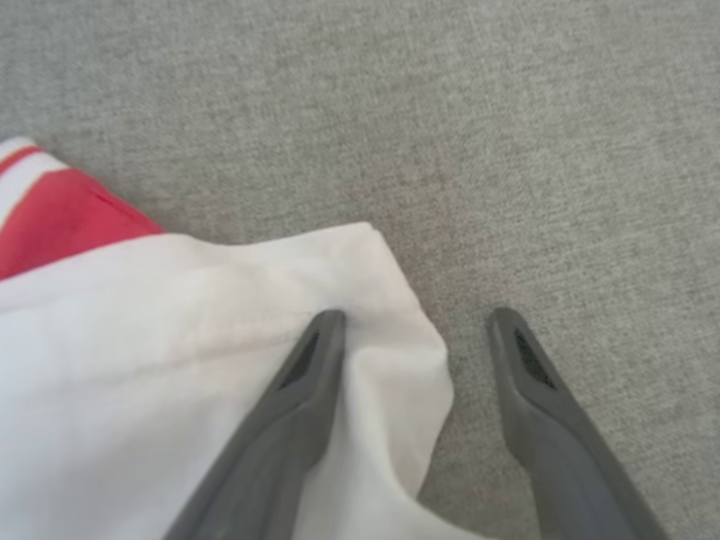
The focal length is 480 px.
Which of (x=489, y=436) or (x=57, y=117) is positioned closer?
(x=489, y=436)

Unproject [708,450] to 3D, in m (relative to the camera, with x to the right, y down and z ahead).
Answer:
(0.069, 0.036, 0.083)

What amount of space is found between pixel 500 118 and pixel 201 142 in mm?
62

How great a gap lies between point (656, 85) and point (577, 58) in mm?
18

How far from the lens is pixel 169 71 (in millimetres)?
110

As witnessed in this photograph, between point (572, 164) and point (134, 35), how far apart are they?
0.10 m

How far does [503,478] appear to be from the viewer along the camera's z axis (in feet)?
0.28

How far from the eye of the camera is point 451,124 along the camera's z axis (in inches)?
3.99

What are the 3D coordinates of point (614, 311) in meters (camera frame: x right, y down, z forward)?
(0.051, 0.008, 0.090)

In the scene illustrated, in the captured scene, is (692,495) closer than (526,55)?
Yes

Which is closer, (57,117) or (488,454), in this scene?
(488,454)

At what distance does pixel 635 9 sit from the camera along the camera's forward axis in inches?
4.11

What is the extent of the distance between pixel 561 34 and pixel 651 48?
0.02 metres

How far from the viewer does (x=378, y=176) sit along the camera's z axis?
0.329 ft

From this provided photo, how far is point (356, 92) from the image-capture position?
10.5 centimetres

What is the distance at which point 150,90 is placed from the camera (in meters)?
0.11

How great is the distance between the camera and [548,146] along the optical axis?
0.10 metres

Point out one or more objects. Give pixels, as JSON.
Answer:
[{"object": "white sleeve", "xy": [101, 391]}]
